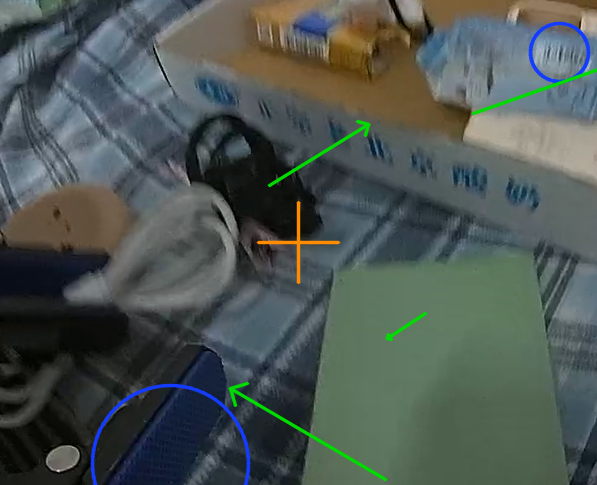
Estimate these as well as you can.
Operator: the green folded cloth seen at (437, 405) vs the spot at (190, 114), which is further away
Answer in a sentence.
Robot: The farther one is the spot at (190, 114).
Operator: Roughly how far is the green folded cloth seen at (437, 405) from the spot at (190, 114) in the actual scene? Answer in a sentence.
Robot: They're about 19.7 cm apart.
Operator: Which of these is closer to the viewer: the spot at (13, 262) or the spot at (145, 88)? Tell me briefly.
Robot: Should be the spot at (13, 262).
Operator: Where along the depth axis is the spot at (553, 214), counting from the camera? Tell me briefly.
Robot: 15.0 cm.
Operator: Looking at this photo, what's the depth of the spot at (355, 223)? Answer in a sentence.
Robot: It's about 19.4 cm away.
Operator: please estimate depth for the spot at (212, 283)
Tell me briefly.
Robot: Depth: 17.9 cm.
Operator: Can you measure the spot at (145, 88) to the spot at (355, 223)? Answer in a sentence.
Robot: They're about 19.1 cm apart.
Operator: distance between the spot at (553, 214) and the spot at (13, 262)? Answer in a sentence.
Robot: That's roughly 18.0 cm.
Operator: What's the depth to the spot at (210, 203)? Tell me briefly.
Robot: About 18.0 cm.
